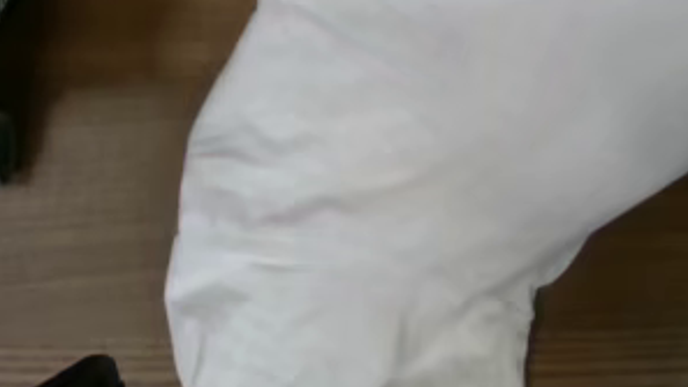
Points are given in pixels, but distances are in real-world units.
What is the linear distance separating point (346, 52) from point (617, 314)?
185mm

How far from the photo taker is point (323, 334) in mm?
323

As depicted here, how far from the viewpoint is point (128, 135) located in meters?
0.344

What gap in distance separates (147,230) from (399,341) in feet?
0.400

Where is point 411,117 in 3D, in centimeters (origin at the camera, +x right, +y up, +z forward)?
(2.8, 3.1, 30.2)

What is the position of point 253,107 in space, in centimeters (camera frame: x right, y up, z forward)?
(-3.6, 3.5, 31.2)

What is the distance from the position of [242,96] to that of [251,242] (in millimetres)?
60

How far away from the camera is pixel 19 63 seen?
13.36 inches

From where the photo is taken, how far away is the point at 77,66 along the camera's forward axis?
1.115ft

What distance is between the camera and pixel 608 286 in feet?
1.172

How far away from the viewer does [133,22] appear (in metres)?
0.338

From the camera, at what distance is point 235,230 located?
0.317 metres

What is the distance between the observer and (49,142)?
13.53 inches

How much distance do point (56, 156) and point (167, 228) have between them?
2.22 inches

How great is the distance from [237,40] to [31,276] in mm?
136

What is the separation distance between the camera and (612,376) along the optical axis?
363mm

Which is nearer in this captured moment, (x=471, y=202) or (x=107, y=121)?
(x=471, y=202)

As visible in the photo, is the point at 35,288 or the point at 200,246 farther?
the point at 35,288

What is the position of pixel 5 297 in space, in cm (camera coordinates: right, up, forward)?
(-14.5, -4.4, 35.2)

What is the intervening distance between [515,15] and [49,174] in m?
0.211

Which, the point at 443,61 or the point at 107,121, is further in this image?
the point at 107,121
